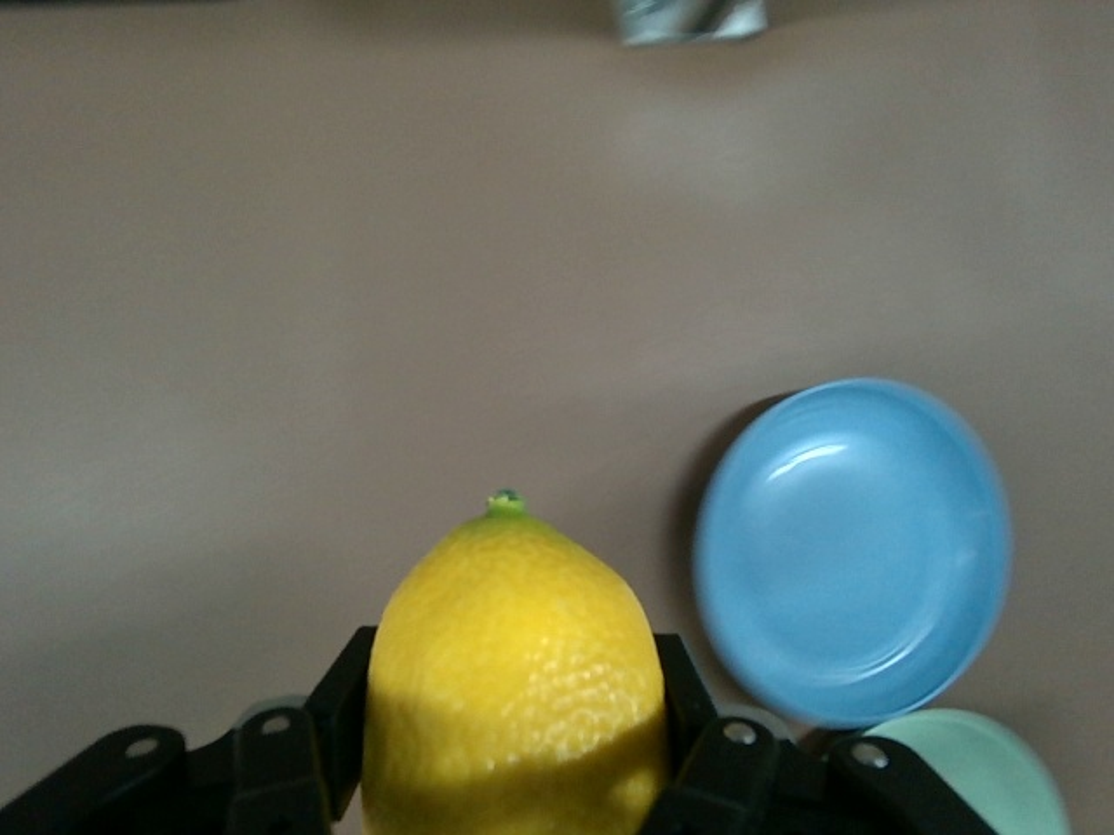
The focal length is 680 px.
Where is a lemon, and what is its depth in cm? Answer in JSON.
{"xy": [514, 670], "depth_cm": 10.8}
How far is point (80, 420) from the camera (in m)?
0.32
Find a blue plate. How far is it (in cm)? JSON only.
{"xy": [852, 547], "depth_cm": 40.0}
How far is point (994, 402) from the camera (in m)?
0.43
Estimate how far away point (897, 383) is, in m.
0.42
